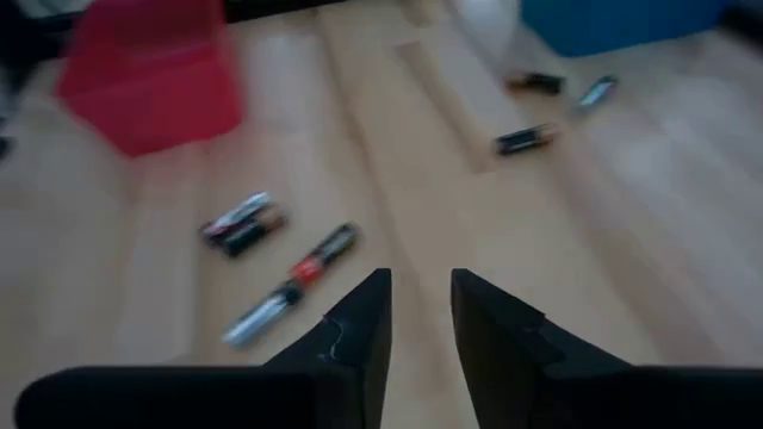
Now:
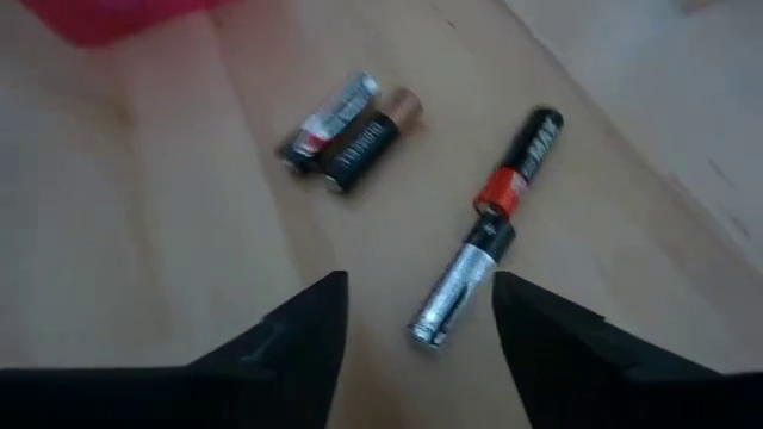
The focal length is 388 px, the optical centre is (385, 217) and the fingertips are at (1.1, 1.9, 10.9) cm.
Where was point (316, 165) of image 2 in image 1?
[220, 239]
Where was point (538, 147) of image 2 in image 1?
[330, 246]
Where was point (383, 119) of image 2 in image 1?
[259, 220]
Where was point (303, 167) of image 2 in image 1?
[214, 240]
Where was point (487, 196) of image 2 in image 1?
[292, 269]
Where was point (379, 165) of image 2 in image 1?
[257, 243]
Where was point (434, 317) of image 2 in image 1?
[237, 333]
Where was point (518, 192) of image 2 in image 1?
[311, 270]
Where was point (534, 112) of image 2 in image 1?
[339, 226]
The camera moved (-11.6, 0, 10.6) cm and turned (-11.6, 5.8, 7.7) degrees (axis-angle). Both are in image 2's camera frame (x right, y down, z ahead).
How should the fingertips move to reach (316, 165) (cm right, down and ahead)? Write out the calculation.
Same point in image 1: (220, 239)
Lens distortion: small
Without the rotation = (220, 239) rotated by (11.6, -5.8, -7.7) degrees = (170, 185)
Shift in x = 170 − 316 = -146 px
Pixels from centre = 170 − 385 = -215 px
Depth = (focal length × move right − pixels from centre × move ahead) / shift = (388 × (-11.6) − (-215) × 10.6) / (-146) = (-4500.8 − (-2279)) / (-146) = -2221.8 / (-146) = 15.2 cm
Right of the camera = (x − centre x) × depth / focal length = (316 − 385) × 15.2 / 388 = -2.7 cm
Down from the camera = (y − centre y) × depth / focal length = (165 − 217) × 15.2 / 388 = -2.0 cm
From the fingertips = (right, down, depth) − fingertips = (-2.7, -2.0, 15.2) − (1.1, 1.9, 10.9) = (-3.8, -3.9, 4.3) cm
Between the fingers? no
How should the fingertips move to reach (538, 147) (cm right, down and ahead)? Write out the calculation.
Same point in image 1: (330, 246)
Lens distortion: small
Without the rotation = (330, 246) rotated by (11.6, -5.8, -7.7) degrees = (288, 177)
Shift in x = 288 − 538 = -250 px
Pixels from centre = 288 − 385 = -97 px
Depth = (focal length × move right − pixels from centre × move ahead) / shift = (388 × (-11.6) − (-97) × 10.6) / (-250) = (-4500.8 − (-1028.2)) / (-250) = -3472.6 / (-250) = 13.9 cm
Right of the camera = (x − centre x) × depth / focal length = (538 − 385) × 13.9 / 388 = 5.5 cm
Down from the camera = (y − centre y) × depth / focal length = (147 − 217) × 13.9 / 388 = -2.5 cm
From the fingertips = (right, down, depth) − fingertips = (5.5, -2.5, 13.9) − (1.1, 1.9, 10.9) = (4.4, -4.4, 3.0) cm
Between the fingers? no
